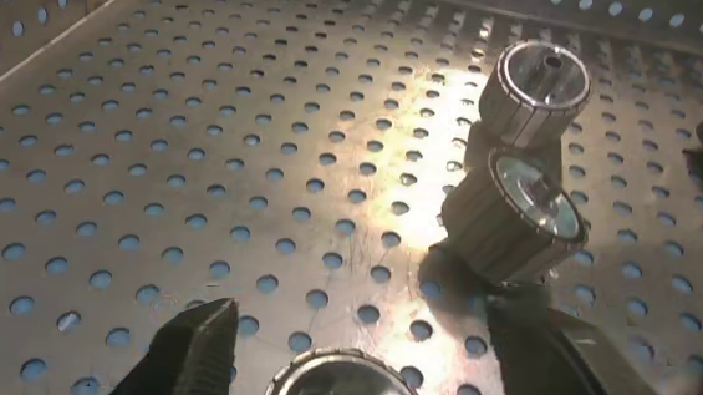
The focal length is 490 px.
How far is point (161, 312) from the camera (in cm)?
13.5
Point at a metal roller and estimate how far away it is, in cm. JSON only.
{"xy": [536, 91], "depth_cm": 18.2}
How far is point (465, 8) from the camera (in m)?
0.27
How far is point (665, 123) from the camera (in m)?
0.21
